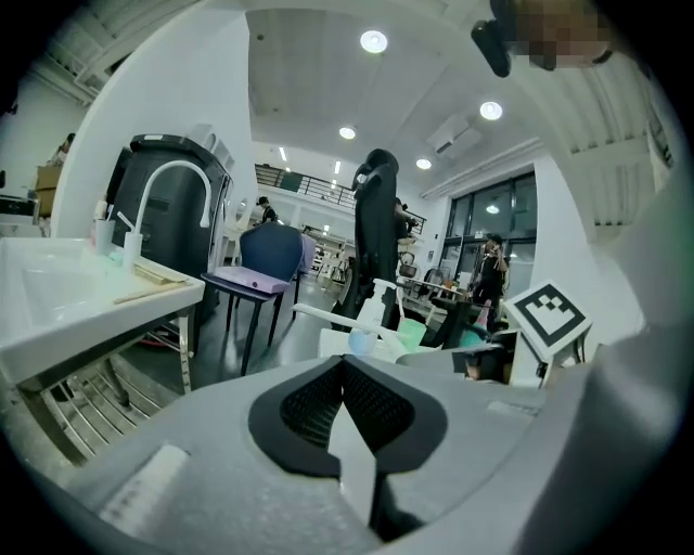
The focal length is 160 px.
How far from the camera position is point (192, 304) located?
340 millimetres

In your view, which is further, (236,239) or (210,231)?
(236,239)

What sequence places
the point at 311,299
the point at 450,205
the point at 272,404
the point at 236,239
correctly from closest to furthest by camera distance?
the point at 272,404, the point at 311,299, the point at 236,239, the point at 450,205

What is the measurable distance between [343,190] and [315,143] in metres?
1.959

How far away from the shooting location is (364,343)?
327 mm

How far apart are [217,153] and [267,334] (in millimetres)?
2403

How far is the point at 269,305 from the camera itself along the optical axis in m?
1.621

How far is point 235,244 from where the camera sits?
299.4 centimetres

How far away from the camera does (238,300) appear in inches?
51.52

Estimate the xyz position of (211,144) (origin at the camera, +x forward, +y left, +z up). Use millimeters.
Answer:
(1376, 1638, 1626)

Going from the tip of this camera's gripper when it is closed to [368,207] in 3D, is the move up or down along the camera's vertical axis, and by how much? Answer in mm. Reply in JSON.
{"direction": "up", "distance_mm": 316}

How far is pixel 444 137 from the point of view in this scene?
10.943 ft

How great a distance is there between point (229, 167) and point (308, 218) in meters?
3.461

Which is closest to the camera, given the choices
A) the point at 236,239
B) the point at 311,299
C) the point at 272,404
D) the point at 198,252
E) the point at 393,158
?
the point at 272,404

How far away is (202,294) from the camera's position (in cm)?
37.3

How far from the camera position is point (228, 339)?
2.858 ft

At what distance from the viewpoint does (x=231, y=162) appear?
2.005m

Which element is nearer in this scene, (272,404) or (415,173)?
(272,404)

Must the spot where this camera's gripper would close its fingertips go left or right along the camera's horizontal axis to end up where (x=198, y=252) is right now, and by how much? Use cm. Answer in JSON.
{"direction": "left", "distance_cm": 79.0}

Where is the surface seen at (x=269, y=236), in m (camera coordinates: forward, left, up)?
(0.994, 0.479, 0.246)

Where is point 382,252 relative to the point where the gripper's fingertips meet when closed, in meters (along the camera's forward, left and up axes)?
(0.391, -0.113, 0.125)

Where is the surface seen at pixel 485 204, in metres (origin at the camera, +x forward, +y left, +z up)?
(3.975, -4.473, 2.227)

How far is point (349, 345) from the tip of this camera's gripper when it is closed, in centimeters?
25.0

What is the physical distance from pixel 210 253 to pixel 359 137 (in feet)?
19.046

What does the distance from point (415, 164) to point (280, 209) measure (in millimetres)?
5035

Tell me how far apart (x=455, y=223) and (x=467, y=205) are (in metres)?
0.768

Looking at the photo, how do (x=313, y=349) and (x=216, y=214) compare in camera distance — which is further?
(x=313, y=349)
